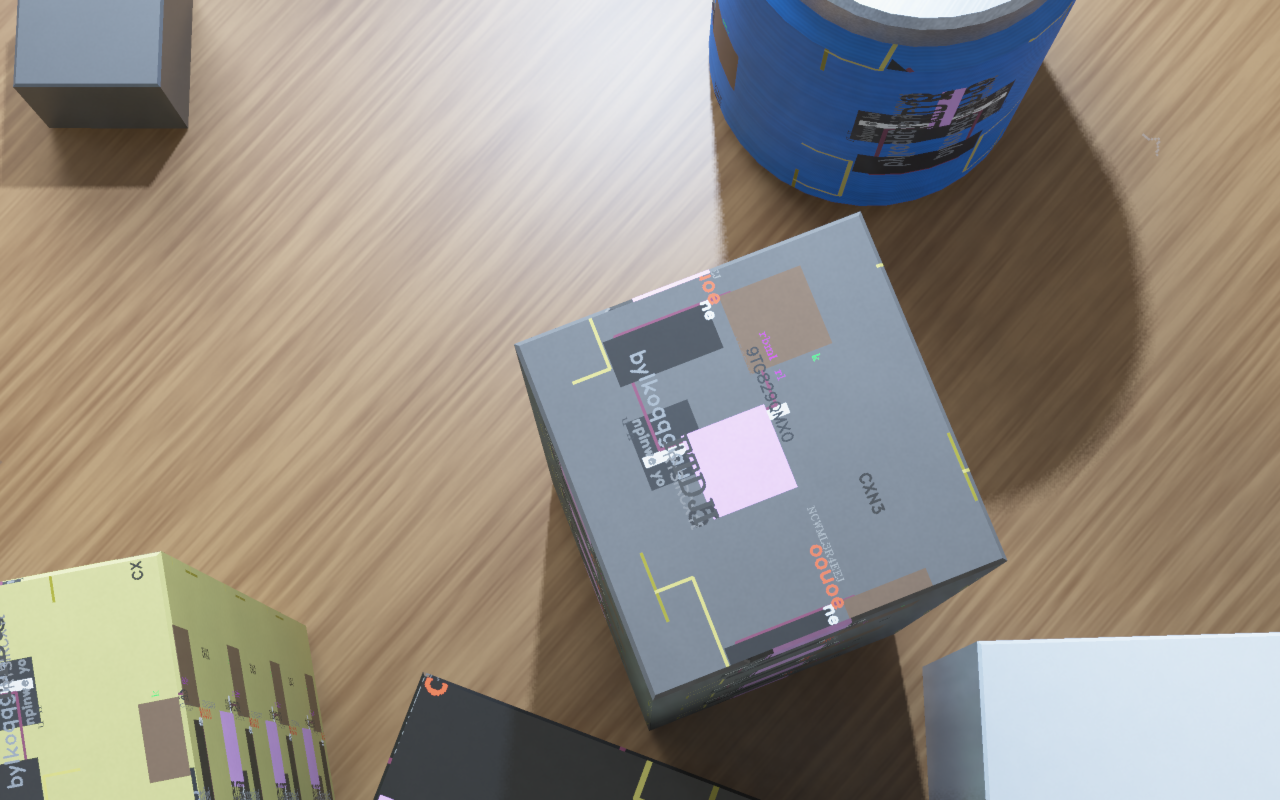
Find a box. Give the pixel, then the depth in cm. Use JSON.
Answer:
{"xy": [756, 469], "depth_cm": 41.5}

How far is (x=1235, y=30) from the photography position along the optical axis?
2.050ft

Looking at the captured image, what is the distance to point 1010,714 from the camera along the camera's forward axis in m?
0.494

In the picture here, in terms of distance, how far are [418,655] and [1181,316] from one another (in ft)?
0.732

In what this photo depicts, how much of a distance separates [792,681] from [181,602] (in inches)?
8.38

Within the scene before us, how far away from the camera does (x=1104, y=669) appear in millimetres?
495

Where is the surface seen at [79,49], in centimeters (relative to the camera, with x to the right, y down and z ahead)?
(-14.4, -9.0, 58.5)

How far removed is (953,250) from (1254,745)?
17.5cm

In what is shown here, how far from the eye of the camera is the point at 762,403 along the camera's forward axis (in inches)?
16.41

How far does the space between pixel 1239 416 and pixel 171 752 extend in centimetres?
32.0

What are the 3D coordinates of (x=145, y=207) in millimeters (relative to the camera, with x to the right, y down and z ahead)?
(-134, -52, 616)

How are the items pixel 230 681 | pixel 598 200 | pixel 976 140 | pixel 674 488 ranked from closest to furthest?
pixel 674 488 → pixel 230 681 → pixel 976 140 → pixel 598 200

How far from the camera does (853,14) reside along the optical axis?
0.482 metres

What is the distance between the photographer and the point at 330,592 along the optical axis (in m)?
0.598

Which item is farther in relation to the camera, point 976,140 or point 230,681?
point 976,140

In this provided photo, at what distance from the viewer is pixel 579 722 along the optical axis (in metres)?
0.592

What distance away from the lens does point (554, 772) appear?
514 mm

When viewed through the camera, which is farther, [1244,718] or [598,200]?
[598,200]
